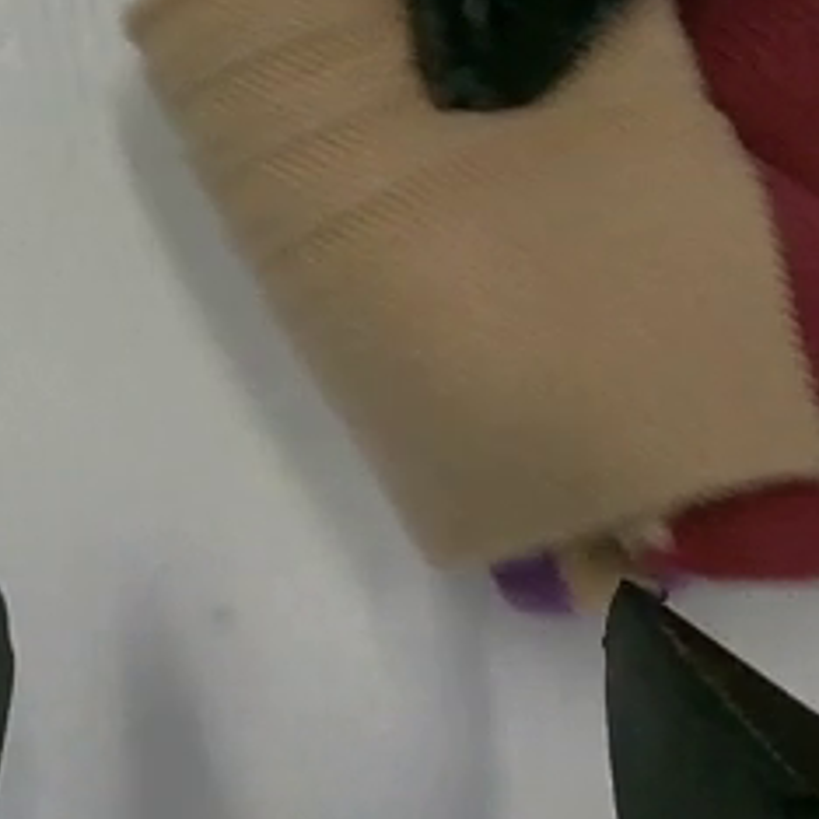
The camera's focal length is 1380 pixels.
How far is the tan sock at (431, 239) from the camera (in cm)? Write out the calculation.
Real size ≈ 5.4 cm
Opposite edges: (280, 315), (706, 102)
Size in the image = √((706 − 280)² + (315 − 102)²) = 476 px
Depth = focal length × real size / size in the image = 1380 × 5.4 / 476 = 15.7 cm
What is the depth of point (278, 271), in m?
0.158
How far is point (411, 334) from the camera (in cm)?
15.2
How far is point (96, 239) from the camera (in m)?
0.187
